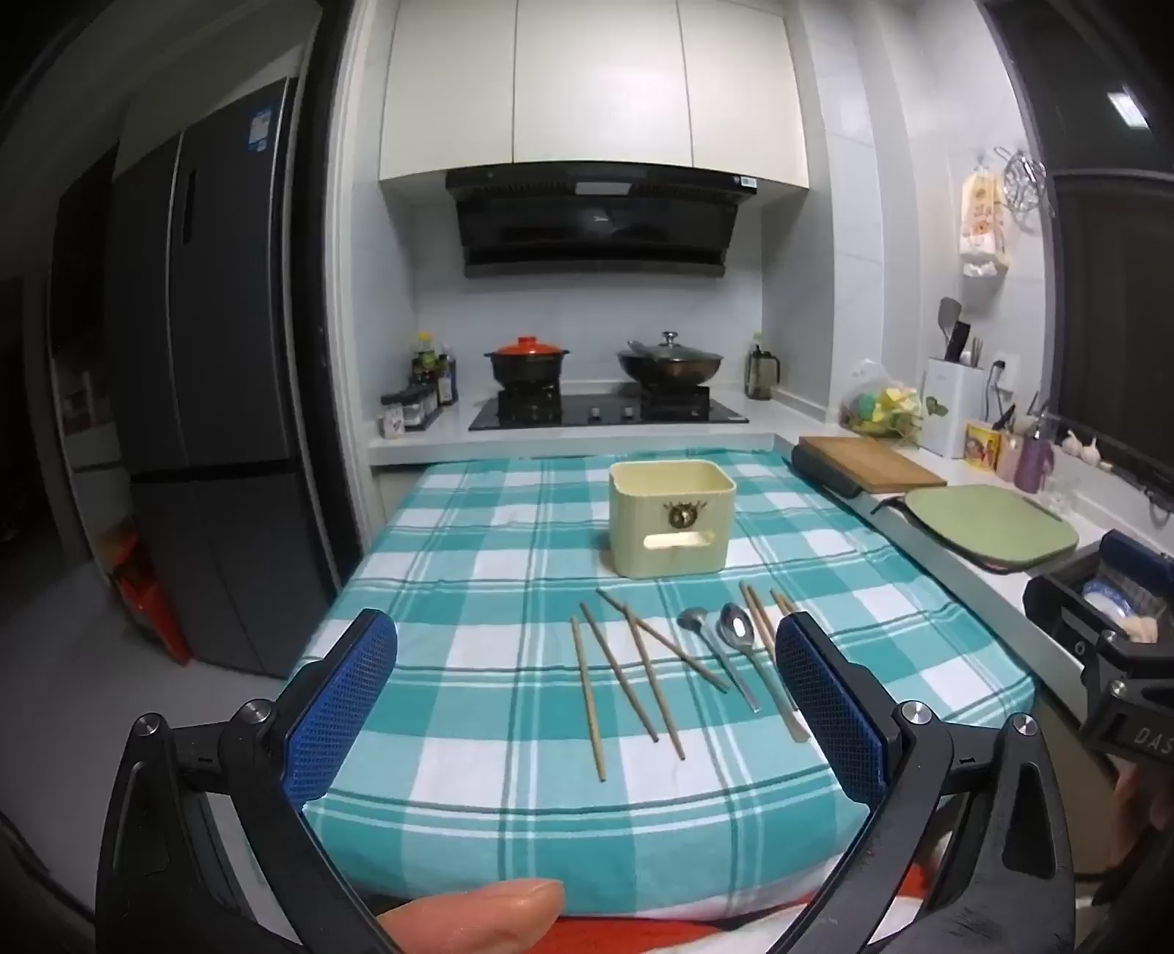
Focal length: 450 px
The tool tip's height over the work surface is 25.5 cm.
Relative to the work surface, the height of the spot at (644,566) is 1.7 cm.
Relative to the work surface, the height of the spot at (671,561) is 2.2 cm.
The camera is 33.5 cm above the work surface.
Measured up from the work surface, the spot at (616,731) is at 0.0 cm.
